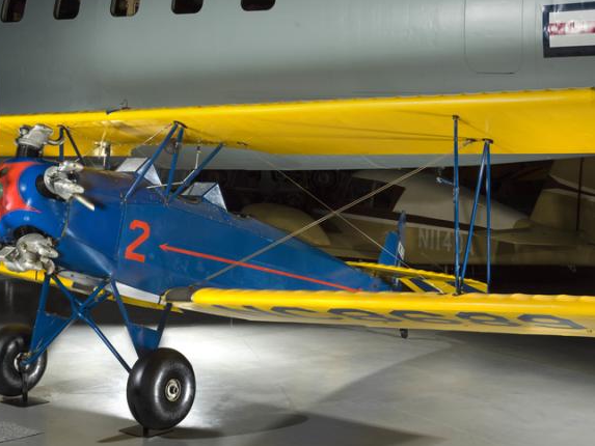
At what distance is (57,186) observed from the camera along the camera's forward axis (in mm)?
4842

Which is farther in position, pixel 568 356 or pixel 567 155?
pixel 568 356

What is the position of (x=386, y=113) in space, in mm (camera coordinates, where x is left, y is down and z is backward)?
(-540, -664, -5139)

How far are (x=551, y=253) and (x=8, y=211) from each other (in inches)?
380

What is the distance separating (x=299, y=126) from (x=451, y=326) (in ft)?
5.42

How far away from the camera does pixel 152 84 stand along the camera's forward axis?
8.33m

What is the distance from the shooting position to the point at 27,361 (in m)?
5.59

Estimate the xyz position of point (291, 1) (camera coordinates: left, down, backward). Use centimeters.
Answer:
(6, -201, -769)

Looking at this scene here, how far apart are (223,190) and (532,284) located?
8750mm

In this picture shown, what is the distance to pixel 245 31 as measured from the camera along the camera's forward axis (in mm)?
7893

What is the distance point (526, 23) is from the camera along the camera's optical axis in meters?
6.79

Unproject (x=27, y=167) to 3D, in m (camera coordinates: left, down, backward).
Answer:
(1.59, -0.33, -4.89)

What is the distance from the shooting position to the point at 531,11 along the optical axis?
6.77 metres

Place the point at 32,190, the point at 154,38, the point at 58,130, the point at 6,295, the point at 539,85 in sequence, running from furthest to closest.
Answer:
the point at 6,295
the point at 154,38
the point at 539,85
the point at 58,130
the point at 32,190

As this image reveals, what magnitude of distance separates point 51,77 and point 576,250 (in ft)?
26.5

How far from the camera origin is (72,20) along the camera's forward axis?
8746mm

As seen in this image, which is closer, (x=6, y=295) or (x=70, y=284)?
(x=70, y=284)

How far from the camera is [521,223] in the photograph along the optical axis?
1327cm

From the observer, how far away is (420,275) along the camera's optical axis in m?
7.78

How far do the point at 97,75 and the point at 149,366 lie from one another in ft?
14.7

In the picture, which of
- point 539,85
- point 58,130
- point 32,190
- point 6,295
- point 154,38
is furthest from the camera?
point 6,295

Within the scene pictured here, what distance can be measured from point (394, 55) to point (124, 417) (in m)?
3.85
